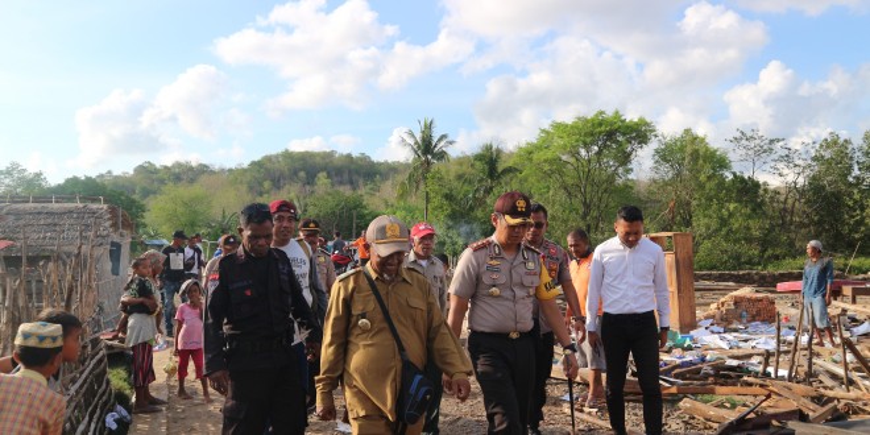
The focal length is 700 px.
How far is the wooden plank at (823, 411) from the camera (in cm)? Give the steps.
Edge pixels: (809, 420), (839, 403)
Physical span ≈ 27.7 cm
Span in the image = sqrt((839 - 809)^2 + (420 - 403)^2) = 34 px
Distance from the camera = focal length * physical span / span in the image = 700 * 27.7 / 34 = 570.3 cm
